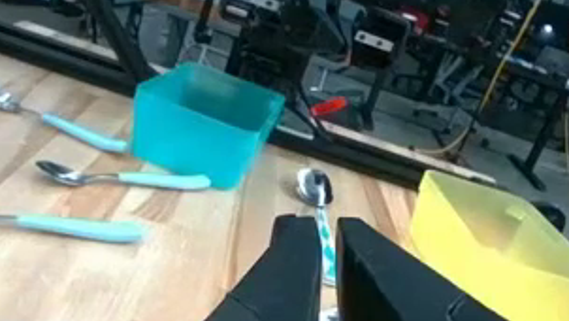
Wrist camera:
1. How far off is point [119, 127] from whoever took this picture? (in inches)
Somewhere near 25.4 inches.
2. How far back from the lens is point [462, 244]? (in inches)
About 20.8 inches.
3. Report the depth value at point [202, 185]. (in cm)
Roughly 56.9 centimetres from the viewpoint.
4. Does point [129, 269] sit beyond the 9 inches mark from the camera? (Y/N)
Y
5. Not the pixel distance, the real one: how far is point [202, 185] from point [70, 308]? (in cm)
It comes to 22.3 centimetres.
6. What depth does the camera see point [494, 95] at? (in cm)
It's roughly 466.7 centimetres from the lens.
